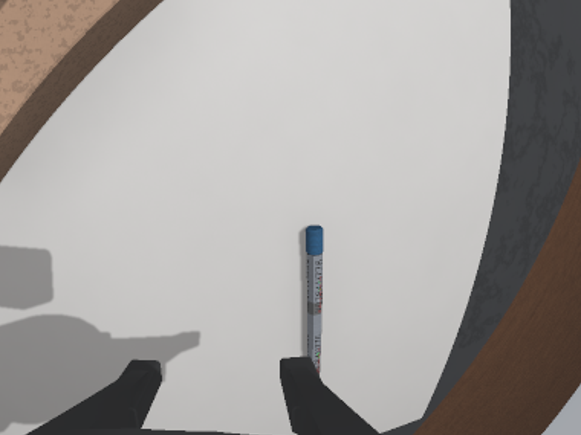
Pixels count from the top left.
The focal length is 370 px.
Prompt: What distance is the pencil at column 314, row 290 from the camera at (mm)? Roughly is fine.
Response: 196 mm

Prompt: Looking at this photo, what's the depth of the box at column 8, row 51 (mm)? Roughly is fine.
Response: 76 mm

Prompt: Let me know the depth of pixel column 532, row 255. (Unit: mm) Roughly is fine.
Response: 284 mm

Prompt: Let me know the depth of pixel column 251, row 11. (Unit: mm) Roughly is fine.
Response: 146 mm

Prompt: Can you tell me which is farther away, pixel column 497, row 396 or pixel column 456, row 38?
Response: pixel column 497, row 396

